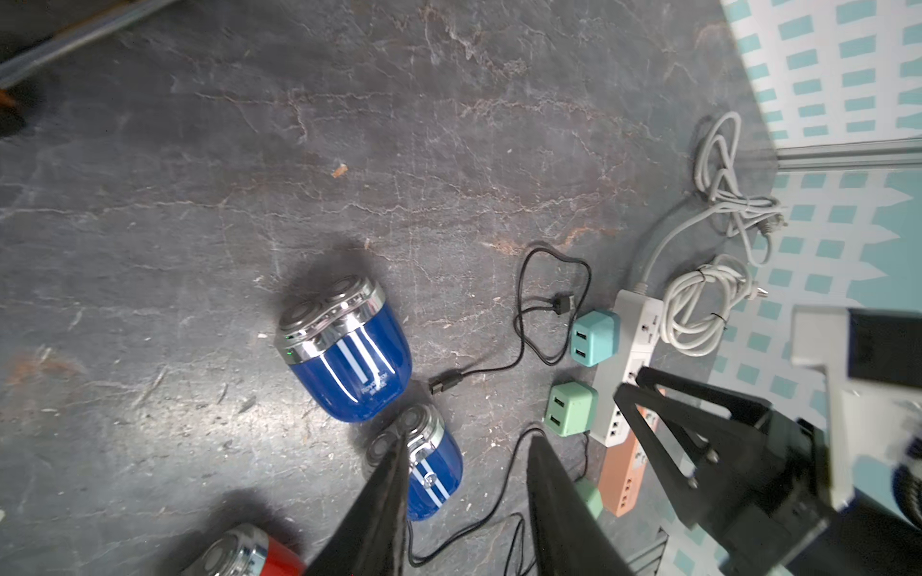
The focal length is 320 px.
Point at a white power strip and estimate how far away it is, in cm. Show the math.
Position in the image: (638, 308)
Endpoints: (604, 444), (642, 295)
Size in pixels = √((642 - 604)² + (444 - 295)²) = 154 px
Actual size ≈ 15.4 cm
Distance = focal length · actual size / size in pixels = 320 · 15.4 / 154 = 32.0 cm
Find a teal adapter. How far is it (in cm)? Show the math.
Position in the image: (593, 337)
Endpoints: (571, 337), (618, 339)
Size in pixels = √((618 - 571)² + (339 - 337)²) = 47 px
Actual size ≈ 4.7 cm
Distance = focal length · actual size / size in pixels = 320 · 4.7 / 47 = 32.0 cm
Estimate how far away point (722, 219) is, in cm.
48.7
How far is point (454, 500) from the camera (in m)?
0.269
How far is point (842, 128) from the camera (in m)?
0.531
